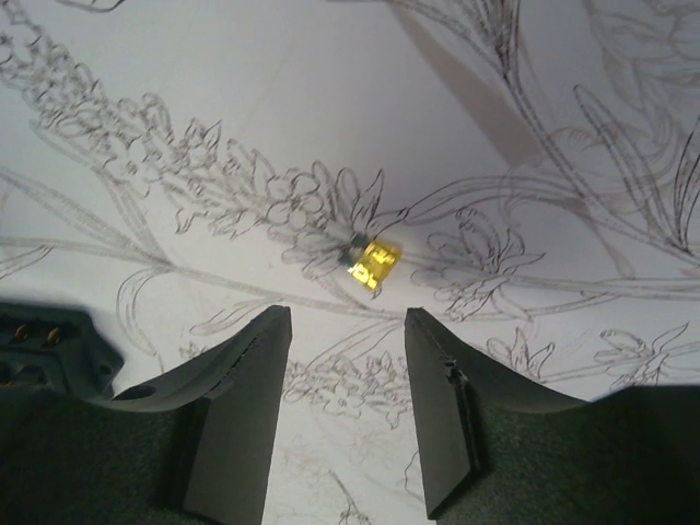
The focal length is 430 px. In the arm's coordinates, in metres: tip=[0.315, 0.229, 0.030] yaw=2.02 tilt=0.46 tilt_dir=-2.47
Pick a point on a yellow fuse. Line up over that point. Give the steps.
Yellow fuse: pixel (380, 257)
Spot straight below the gripper: (345, 287)
Gap right in the image ≈ 0.013 m
Gap up in the image ≈ 0.014 m
Image right, in the arm's axes = (cos(yaw), sin(yaw)) = (cos(2.02), sin(2.02)) = (-0.434, 0.901)
Image up, in the arm's axes = (-sin(yaw), cos(yaw)) = (-0.901, -0.434)
Move = gap right × image right + gap up × image up = 0.013 × (-0.434, 0.901) + 0.014 × (-0.901, -0.434) = (-0.018, 0.006) m
Goal = tip + move = (0.315, 0.229) + (-0.018, 0.006) = (0.297, 0.235) m
Length of the move = √((-0.018)² + 0.006²) = 0.019 m
Lined up before the move (within 0.02 m)? 0.019 < 0.02, so yes
